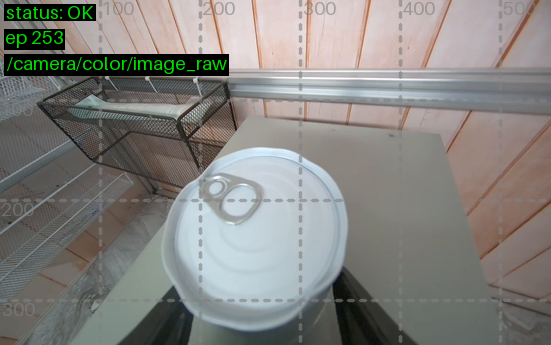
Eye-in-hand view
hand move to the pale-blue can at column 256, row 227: Left 1 mm, up 32 mm, back 1 mm
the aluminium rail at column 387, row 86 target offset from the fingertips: Right 148 mm, up 68 mm, forward 175 mm
